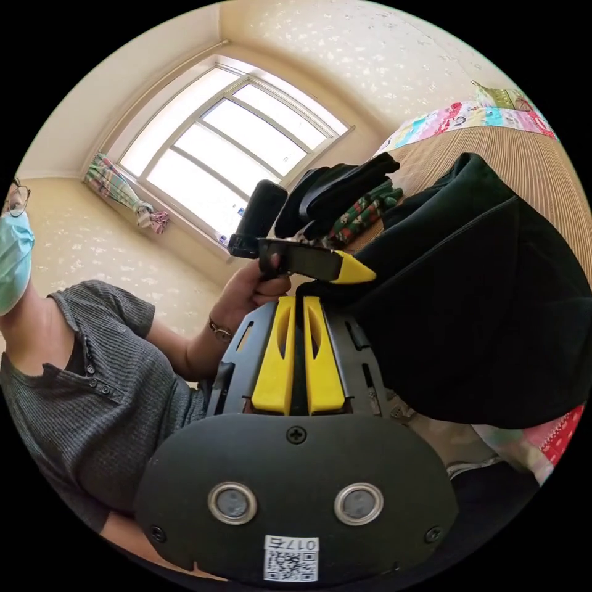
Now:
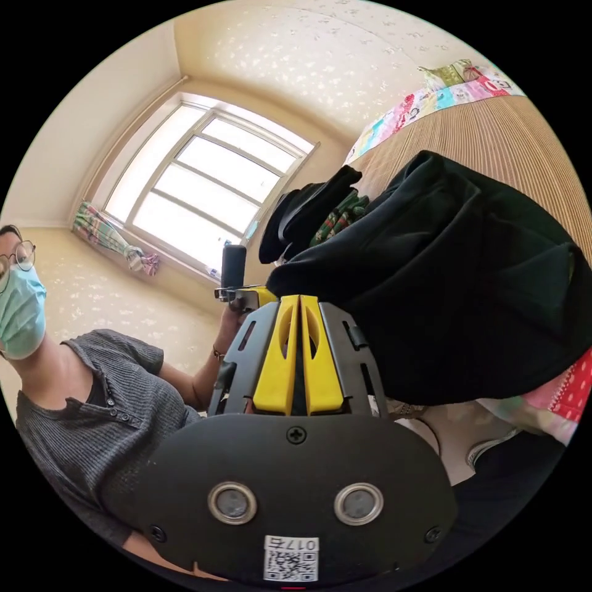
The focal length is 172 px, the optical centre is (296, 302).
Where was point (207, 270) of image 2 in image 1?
[216, 236]
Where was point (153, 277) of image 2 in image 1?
[160, 235]
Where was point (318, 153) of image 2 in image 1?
[351, 136]
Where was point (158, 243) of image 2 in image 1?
[169, 202]
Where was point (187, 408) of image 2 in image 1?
[176, 378]
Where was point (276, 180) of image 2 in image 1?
[302, 156]
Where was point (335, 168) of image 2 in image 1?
[369, 154]
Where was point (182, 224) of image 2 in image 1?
[197, 185]
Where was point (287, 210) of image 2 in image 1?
[312, 186]
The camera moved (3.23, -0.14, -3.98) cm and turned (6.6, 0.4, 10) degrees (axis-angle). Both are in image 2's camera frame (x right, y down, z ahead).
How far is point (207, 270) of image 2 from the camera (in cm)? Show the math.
Same point in image 1: (216, 236)
Lens distortion: too large to triangulate
Depth by eye: about 188.6 cm
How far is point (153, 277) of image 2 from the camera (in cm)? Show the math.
Same point in image 1: (160, 235)
Lens distortion: too large to triangulate
Depth by eye: about 165.3 cm
